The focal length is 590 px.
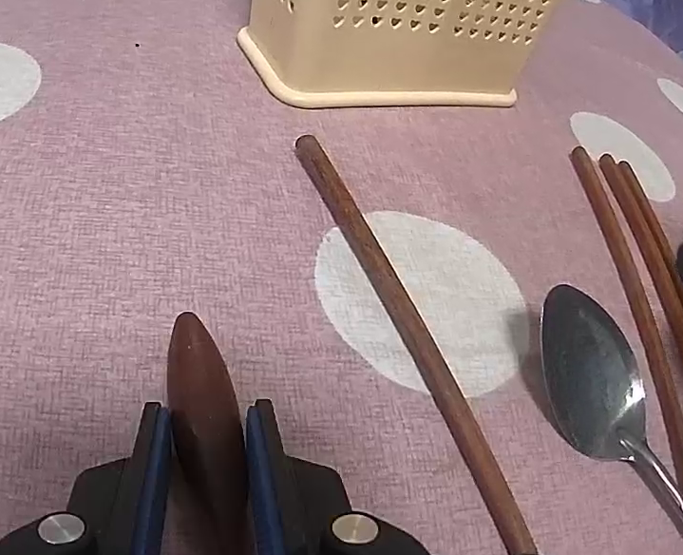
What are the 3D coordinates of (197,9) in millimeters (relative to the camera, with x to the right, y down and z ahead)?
(-65, -131, 256)

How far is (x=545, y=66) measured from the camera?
0.328 metres

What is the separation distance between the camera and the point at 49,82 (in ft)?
0.632

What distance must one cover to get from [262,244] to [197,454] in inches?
2.83

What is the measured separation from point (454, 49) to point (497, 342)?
0.128 m

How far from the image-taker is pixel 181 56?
22.4cm

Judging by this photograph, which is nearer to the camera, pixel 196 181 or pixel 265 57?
pixel 196 181

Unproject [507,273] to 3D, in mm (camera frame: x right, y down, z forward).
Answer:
(57, -1, 195)

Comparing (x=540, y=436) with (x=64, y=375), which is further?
(x=540, y=436)

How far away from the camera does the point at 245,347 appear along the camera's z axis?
14.6 cm

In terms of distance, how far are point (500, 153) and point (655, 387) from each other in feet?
0.380

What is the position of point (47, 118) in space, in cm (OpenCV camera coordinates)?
(-10.1, -5.6, 17.9)

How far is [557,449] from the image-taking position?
6.11 inches

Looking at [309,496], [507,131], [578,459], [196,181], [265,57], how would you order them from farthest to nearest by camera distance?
[507,131] > [265,57] > [196,181] > [578,459] > [309,496]

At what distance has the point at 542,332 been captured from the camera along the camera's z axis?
159 millimetres

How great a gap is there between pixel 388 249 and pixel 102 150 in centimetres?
9.8

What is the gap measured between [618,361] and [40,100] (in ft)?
0.694

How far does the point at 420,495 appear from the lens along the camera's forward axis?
5.30 inches

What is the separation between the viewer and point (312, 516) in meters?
0.084

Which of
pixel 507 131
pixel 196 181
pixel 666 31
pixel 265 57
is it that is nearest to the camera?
pixel 196 181

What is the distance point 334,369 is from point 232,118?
105 millimetres

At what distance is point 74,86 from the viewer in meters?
0.194
